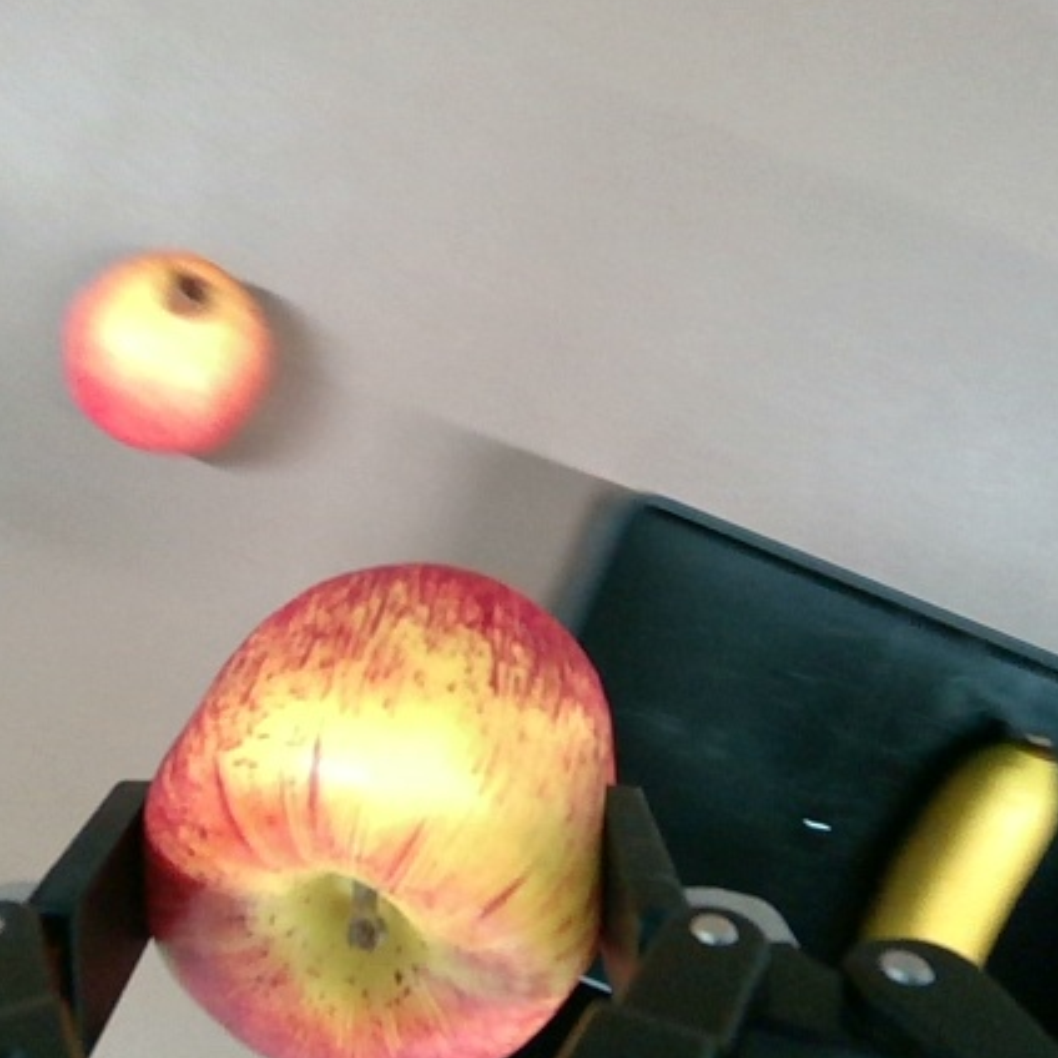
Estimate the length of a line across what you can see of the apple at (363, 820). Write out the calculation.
Real size ≈ 6.4 cm
Endpoints: (145, 820), (602, 820)
Size in pixels = 602 - 145 = 457 px
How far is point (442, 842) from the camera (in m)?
0.120
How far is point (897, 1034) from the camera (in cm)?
9.5
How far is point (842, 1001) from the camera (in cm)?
10.6
